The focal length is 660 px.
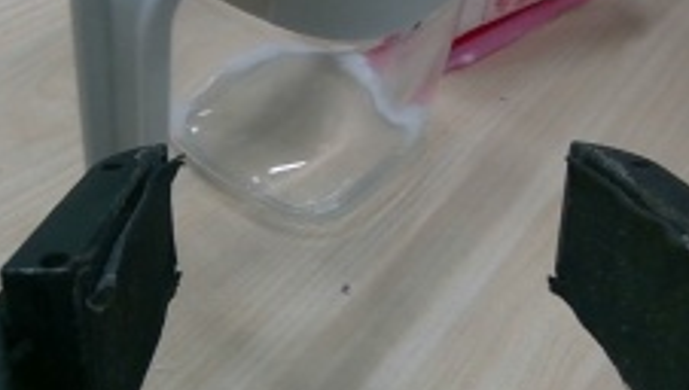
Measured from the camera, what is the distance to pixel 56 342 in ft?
0.225

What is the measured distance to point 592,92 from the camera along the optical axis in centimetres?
25.9

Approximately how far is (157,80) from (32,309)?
68 millimetres

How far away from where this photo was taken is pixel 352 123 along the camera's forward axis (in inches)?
8.95

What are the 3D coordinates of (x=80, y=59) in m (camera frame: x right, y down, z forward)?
(-0.054, -0.028, 0.131)

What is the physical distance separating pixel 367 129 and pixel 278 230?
53mm

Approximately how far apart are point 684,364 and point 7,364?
71mm

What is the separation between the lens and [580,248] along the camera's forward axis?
0.096 m

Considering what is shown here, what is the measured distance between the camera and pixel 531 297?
0.191m

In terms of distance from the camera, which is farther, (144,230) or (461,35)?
(461,35)

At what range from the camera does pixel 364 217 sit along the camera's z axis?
201 millimetres

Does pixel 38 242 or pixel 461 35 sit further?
pixel 461 35

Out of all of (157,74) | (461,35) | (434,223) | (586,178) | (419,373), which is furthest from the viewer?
(461,35)

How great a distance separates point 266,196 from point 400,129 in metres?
0.056

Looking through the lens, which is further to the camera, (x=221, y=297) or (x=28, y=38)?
(x=28, y=38)

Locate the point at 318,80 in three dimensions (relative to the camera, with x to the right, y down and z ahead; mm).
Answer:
(-10, -42, 240)

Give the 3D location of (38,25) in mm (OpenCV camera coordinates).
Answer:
(-115, -64, 239)

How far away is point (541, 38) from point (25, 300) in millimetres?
254

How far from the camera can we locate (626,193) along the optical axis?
0.282ft

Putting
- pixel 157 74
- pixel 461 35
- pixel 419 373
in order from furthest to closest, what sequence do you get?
1. pixel 461 35
2. pixel 419 373
3. pixel 157 74

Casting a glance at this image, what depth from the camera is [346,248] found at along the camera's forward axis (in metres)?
0.193

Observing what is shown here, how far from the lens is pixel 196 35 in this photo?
0.248m

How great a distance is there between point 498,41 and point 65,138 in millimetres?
168
